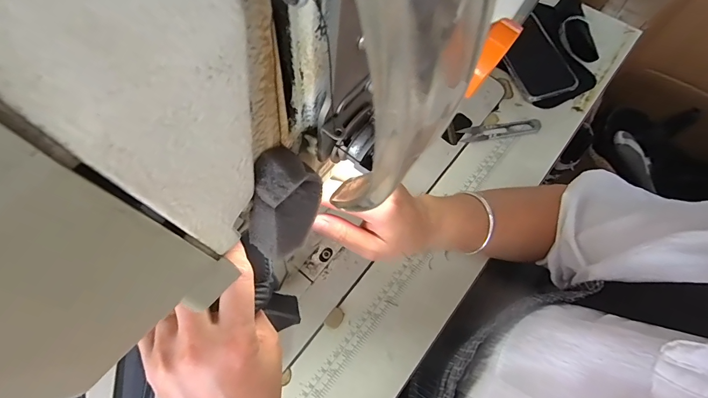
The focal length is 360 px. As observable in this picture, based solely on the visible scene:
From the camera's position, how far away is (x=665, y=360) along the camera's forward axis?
0.203 m

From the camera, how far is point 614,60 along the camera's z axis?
563 millimetres

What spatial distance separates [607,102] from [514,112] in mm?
816

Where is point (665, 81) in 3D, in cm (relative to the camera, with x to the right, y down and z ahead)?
(91.9, -34.7, 106.9)

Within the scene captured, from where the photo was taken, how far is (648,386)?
209 millimetres

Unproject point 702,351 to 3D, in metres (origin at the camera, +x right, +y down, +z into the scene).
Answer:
(0.184, 0.080, 0.191)

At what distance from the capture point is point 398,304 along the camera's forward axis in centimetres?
42.6

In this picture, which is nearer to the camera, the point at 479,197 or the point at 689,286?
the point at 689,286

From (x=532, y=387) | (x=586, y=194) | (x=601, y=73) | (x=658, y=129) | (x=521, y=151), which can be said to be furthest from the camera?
(x=658, y=129)

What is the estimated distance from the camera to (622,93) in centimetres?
110.8

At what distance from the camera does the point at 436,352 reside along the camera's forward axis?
0.490 meters

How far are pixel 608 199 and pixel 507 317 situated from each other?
16.5cm

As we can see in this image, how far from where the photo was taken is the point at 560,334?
263 millimetres

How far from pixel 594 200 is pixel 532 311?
0.140m

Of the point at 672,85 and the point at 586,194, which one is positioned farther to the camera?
the point at 672,85

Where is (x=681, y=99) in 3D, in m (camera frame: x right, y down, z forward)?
(0.971, -0.294, 1.073)

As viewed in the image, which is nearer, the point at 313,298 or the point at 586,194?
the point at 586,194

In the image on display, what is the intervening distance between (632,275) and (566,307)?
0.174 ft

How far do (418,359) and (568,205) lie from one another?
226 millimetres

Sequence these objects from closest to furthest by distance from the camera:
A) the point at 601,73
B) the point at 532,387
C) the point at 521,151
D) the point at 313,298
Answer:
1. the point at 532,387
2. the point at 313,298
3. the point at 521,151
4. the point at 601,73

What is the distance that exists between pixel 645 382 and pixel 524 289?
0.330 m

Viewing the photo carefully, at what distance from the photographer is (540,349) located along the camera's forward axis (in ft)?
0.884

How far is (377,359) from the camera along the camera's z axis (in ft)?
1.320
